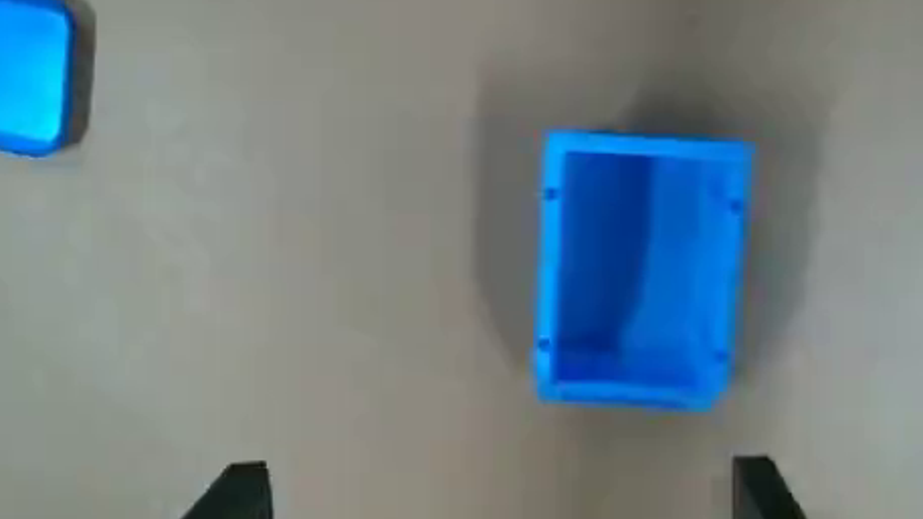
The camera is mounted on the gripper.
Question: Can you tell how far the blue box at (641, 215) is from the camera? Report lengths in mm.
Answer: 514

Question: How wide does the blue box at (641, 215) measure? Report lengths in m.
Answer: 0.112

